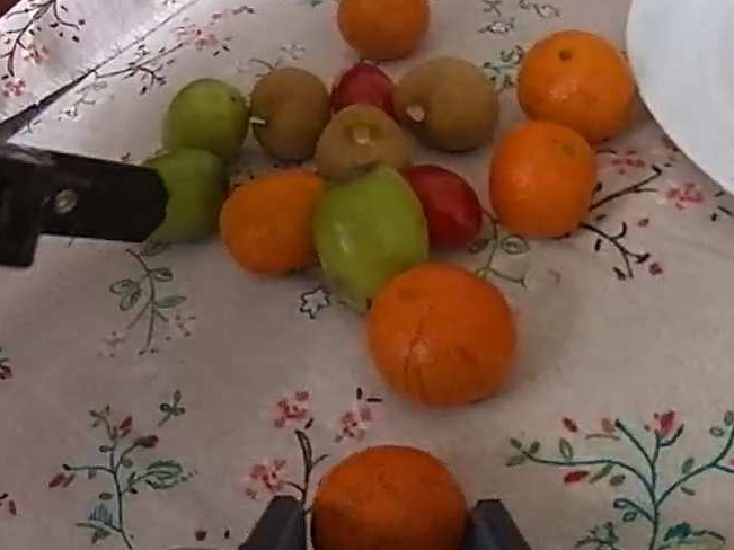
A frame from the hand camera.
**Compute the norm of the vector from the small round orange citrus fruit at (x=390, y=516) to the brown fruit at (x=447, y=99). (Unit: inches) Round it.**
Best guess: 6 inches.

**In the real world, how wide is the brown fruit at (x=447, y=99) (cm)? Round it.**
3 centimetres or so.

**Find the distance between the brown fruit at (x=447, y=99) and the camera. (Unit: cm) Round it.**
About 23 centimetres.

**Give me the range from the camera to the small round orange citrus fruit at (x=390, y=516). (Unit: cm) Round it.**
It's about 13 centimetres away.

